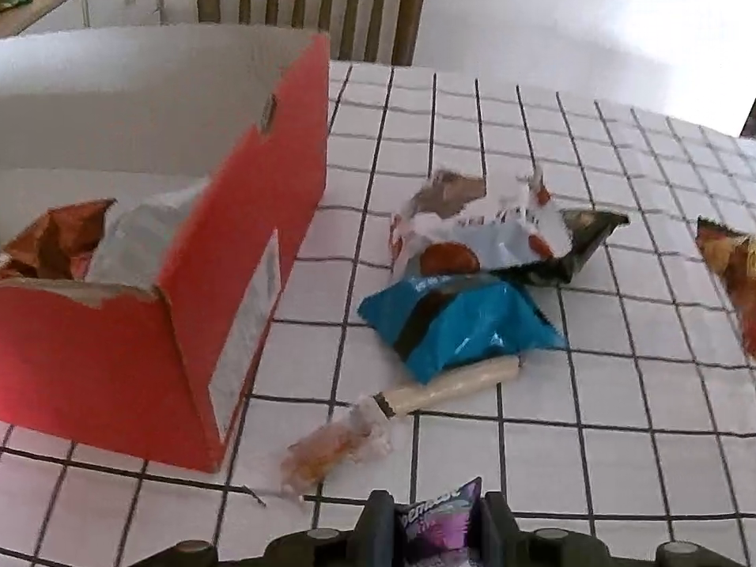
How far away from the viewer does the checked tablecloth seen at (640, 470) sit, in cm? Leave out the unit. 25.3
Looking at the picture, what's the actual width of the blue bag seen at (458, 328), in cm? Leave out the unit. 4.0
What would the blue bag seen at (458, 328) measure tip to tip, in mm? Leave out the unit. 72
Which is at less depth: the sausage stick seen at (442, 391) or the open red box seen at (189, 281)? open red box
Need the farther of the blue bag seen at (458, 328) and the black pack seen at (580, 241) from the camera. black pack
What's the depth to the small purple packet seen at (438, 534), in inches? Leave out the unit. 4.9
